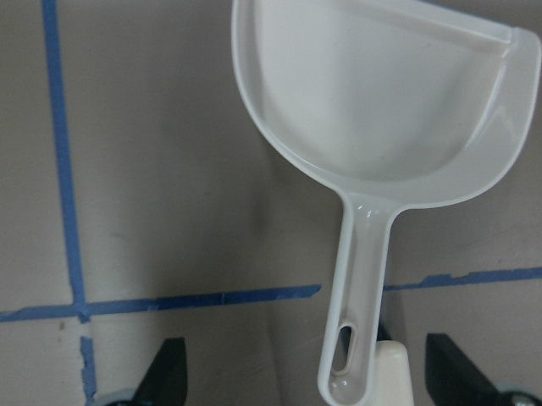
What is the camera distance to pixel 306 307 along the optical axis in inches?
12.08

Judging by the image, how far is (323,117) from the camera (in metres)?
0.283

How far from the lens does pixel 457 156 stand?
30.5 centimetres

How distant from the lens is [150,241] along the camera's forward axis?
0.931 ft

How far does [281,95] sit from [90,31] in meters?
0.134

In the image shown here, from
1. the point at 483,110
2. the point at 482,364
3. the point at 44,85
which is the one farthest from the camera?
the point at 482,364

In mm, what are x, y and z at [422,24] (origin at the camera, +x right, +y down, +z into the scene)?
(105, -130, 285)

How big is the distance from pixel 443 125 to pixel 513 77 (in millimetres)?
65

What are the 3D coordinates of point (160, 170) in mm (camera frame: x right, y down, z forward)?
(-82, -24, 277)

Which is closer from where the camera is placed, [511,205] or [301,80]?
[301,80]

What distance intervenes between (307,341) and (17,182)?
23.7 cm

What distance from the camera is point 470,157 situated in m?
0.306

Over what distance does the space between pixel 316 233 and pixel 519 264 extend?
17.6 centimetres

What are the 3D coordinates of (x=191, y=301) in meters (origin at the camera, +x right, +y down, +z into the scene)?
(-0.063, 0.073, 0.294)

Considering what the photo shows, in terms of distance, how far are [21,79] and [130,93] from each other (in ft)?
0.230

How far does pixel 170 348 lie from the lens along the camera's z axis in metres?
0.133

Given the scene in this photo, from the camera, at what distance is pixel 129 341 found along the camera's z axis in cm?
28.8

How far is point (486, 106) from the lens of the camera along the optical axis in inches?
11.87

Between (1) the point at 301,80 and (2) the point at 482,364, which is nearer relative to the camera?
(1) the point at 301,80

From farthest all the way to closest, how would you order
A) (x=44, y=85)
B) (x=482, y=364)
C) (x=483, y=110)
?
1. (x=482, y=364)
2. (x=483, y=110)
3. (x=44, y=85)

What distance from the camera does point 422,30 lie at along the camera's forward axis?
28.6cm

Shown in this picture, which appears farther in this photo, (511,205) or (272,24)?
(511,205)

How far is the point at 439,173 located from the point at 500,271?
0.333 feet
